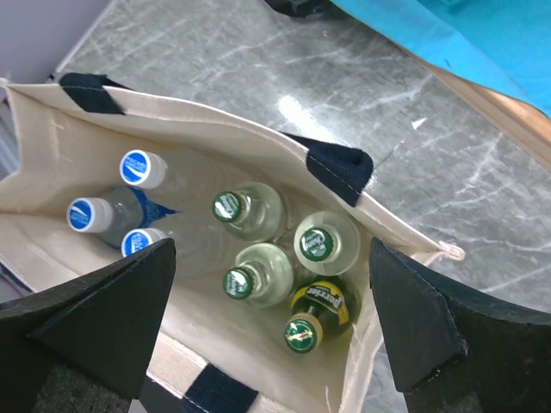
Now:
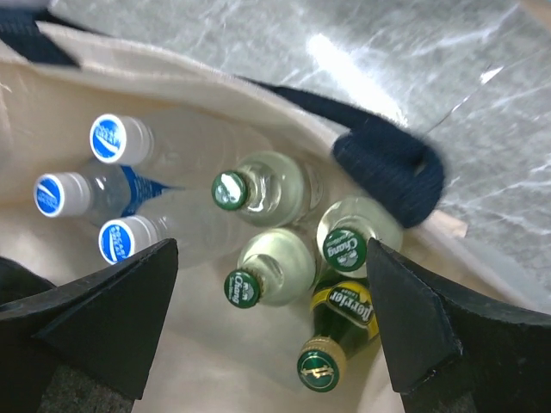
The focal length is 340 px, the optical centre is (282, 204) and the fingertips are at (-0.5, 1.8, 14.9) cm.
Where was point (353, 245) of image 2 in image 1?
[321, 240]
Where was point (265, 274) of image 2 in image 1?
[255, 274]
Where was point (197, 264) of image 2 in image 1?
[196, 273]
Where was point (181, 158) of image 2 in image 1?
[186, 186]
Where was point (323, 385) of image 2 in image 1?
[304, 346]
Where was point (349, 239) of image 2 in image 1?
[319, 235]
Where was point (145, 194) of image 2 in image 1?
[154, 216]
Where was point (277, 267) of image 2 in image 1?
[264, 270]
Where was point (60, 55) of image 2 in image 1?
[112, 106]
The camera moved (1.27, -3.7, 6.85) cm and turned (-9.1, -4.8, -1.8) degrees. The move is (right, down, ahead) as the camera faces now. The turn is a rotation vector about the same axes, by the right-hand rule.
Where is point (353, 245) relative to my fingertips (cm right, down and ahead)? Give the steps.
Match in image 1: (321, 240)
Lens distortion: small
Corrected for the turn = (321, 240) rotated by (9.1, 4.8, 1.8) degrees = (350, 188)
Parallax in y = 188 - 245 = -57 px
Pixels from centre = 188 - 204 = -16 px
Depth = (focal length * move down - pixels from centre * move ahead) / parallax = (340 * (-3.7) - (-16) * 6.85) / (-57) = (-1258 - (-109.6)) / (-57) = -1148.4 / (-57) = 20.1 cm
Right of the camera = (x - centre x) * depth / focal length = (353 - 282) * 20.1 / 340 = 4.2 cm
Down from the camera = (y - centre y) * depth / focal length = (245 - 204) * 20.1 / 340 = 2.4 cm
From the fingertips = (right, down, depth) - fingertips = (4.2, 2.4, 20.1) - (-0.5, 1.8, 14.9) = (4.7, 0.6, 5.2) cm
Would closing now pinch that exact spot? no
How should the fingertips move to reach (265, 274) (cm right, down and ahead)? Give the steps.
Match in image 1: (255, 274)
Lens distortion: small
Corrected for the turn = (255, 274) rotated by (9.1, 4.8, 1.8) degrees = (283, 218)
Parallax in y = 218 - 274 = -56 px
Pixels from centre = 218 - 204 = 14 px
Depth = (focal length * move down - pixels from centre * move ahead) / parallax = (340 * (-3.7) - 14 * 6.85) / (-56) = (-1258 - 95.9) / (-56) = -1353.9 / (-56) = 24.2 cm
Right of the camera = (x - centre x) * depth / focal length = (265 - 282) * 24.2 / 340 = -1.2 cm
Down from the camera = (y - centre y) * depth / focal length = (274 - 204) * 24.2 / 340 = 5.0 cm
From the fingertips = (right, down, depth) - fingertips = (-1.2, 5.0, 24.2) - (-0.5, 1.8, 14.9) = (-0.7, 3.2, 9.3) cm
Would closing now pinch that exact spot? no
